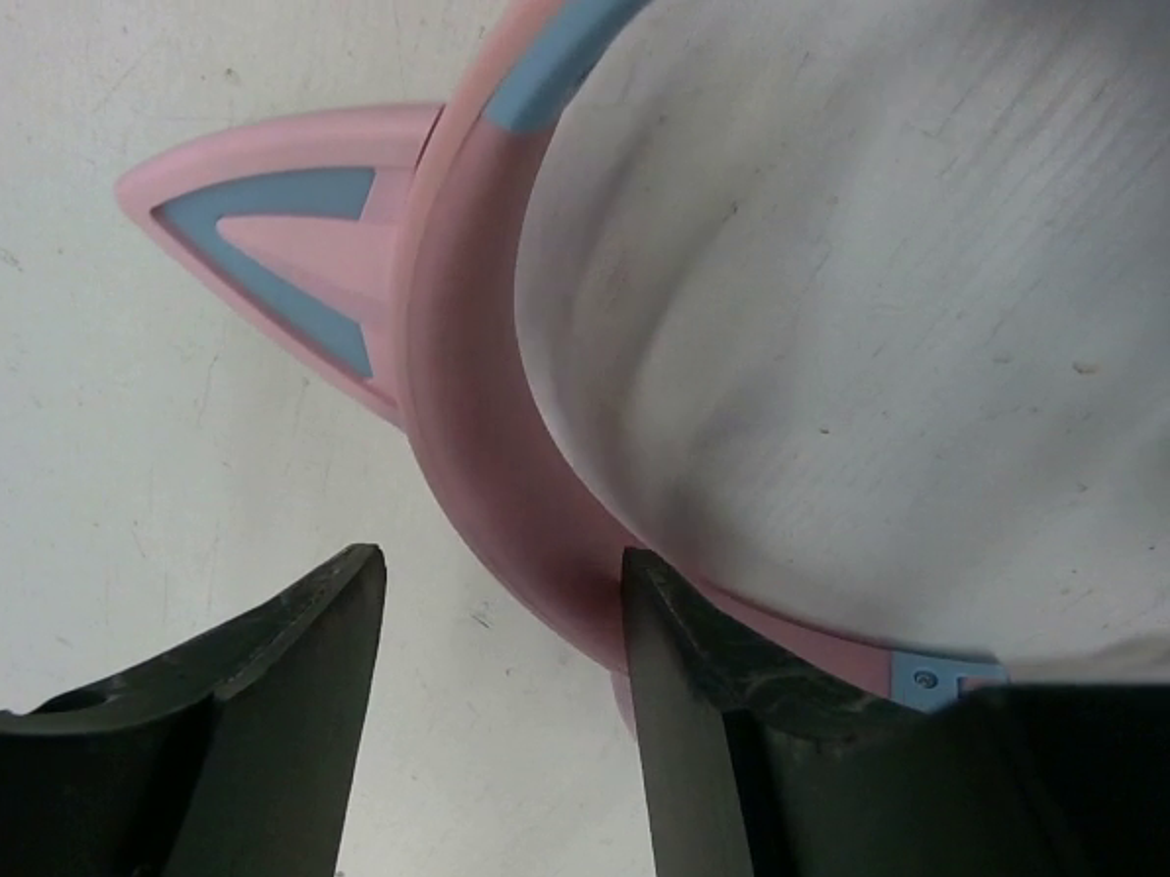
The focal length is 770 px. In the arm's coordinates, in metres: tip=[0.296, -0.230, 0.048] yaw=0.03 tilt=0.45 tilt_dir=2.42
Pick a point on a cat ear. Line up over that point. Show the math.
Cat ear: pixel (277, 210)
Where the gripper would land: (499, 564)
Error right in the picture: about -0.039 m
Error up in the picture: about 0.063 m
Picture right, in the arm's axes = (cos(yaw), sin(yaw)) = (cos(0.03), sin(0.03)) = (1.000, 0.030)
Picture up, in the arm's axes = (-sin(yaw), cos(yaw)) = (-0.030, 1.000)
Move = error right * picture right + error up * picture up = -0.039 * (1.000, 0.030) + 0.063 * (-0.030, 1.000) = (-0.041, 0.062) m
Target = tip + move = (0.296, -0.230) + (-0.041, 0.062) = (0.255, -0.168) m
Distance to move = sqrt((-0.041)^2 + 0.062^2) = 0.074 m
Lined up already (within 0.02 m)? 0.074 >= 0.02, so no
